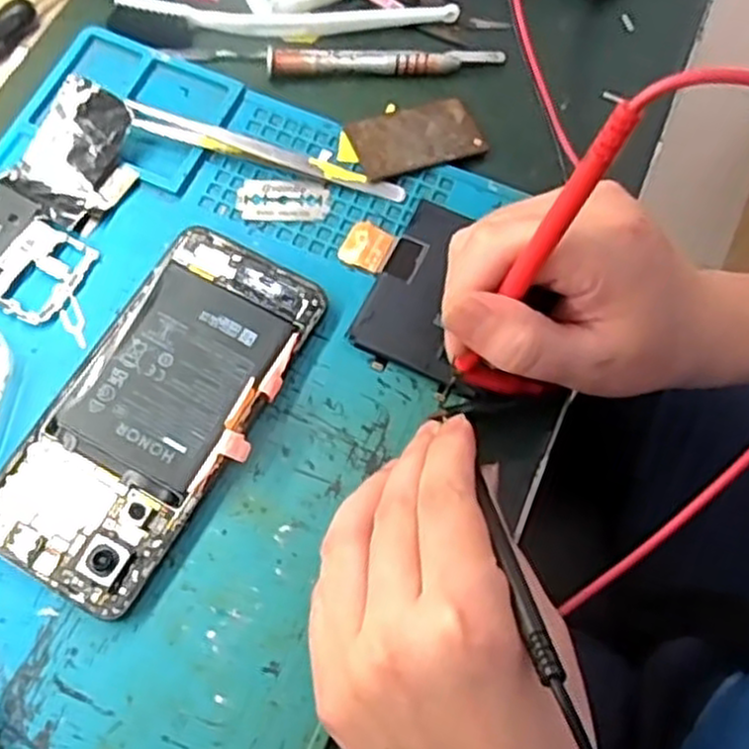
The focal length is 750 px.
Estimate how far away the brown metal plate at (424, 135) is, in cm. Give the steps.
Opposite edges: (355, 154), (476, 123)
Physical size across the view: about 5.8 cm
Apparent size = sqrt((476 - 355)^2 + (154 - 123)^2) = 125 px
Depth = focal length * physical size / apparent size = 750 * 5.8 / 125 = 34.8 cm
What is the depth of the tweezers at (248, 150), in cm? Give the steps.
Opposite edges: (130, 113), (406, 197)
Physical size across the view: about 13.0 cm
Apparent size = sqrt((406 - 130)^2 + (197 - 113)^2) = 288 px
Depth = focal length * physical size / apparent size = 750 * 13.0 / 288 = 33.9 cm
